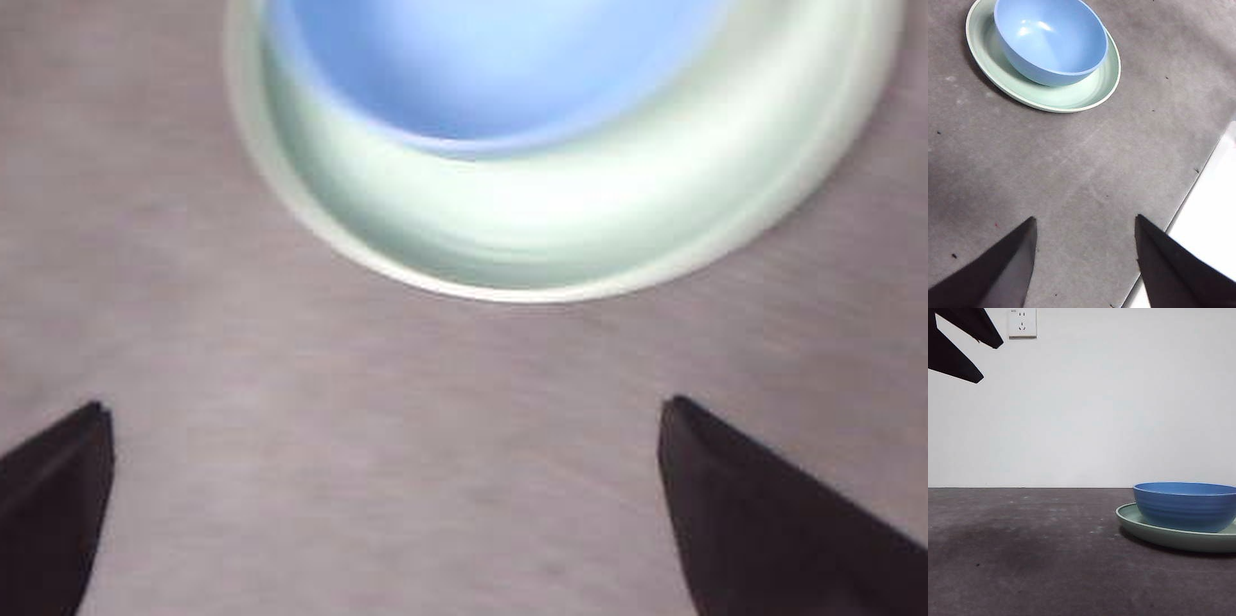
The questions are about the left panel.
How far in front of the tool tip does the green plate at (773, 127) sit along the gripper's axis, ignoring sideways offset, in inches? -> About 7.5 inches.
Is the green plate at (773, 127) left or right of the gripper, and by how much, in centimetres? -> Right by 11.7 centimetres.
